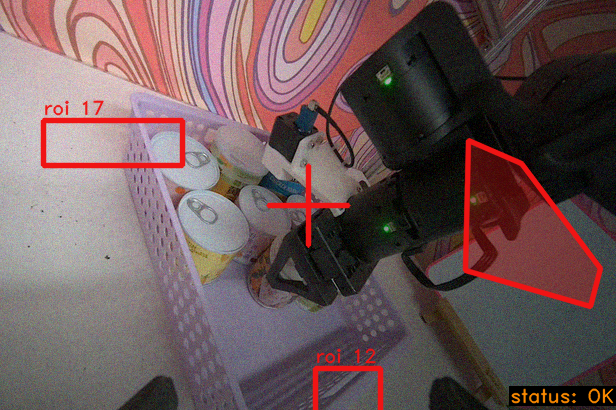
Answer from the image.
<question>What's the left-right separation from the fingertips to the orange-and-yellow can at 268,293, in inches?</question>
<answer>1.5 in to the left</answer>
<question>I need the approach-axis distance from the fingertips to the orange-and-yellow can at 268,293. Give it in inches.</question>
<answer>7.4 in</answer>
